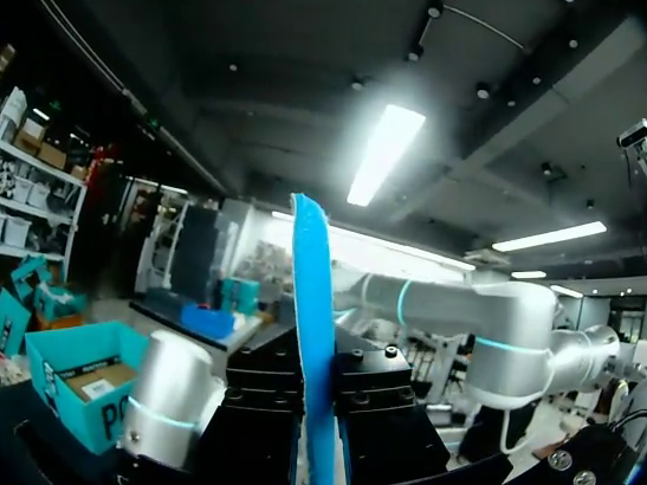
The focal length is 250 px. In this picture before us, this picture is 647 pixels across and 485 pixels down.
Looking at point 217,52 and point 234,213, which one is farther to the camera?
point 234,213

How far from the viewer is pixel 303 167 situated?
4956 mm

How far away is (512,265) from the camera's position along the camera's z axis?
212.11 inches

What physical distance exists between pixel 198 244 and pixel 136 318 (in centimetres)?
73.3

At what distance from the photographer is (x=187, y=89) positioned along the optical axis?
2.68m

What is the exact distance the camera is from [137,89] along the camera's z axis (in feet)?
6.69

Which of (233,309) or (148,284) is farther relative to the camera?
(148,284)

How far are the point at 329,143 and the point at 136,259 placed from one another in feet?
13.01

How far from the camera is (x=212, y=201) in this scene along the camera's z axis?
600.1cm

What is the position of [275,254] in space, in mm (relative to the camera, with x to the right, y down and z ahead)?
(-1254, 323, 6401)

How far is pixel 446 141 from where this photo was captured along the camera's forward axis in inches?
108.12

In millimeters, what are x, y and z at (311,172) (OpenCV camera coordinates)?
(-244, -1465, 5070)

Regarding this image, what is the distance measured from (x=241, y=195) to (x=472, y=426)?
21.009ft

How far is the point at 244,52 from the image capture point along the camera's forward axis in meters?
2.10

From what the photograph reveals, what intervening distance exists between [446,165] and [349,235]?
11.191 feet

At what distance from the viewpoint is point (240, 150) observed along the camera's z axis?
481.3 centimetres

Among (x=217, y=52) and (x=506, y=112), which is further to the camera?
(x=217, y=52)

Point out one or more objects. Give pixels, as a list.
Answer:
- insole (311, 304)
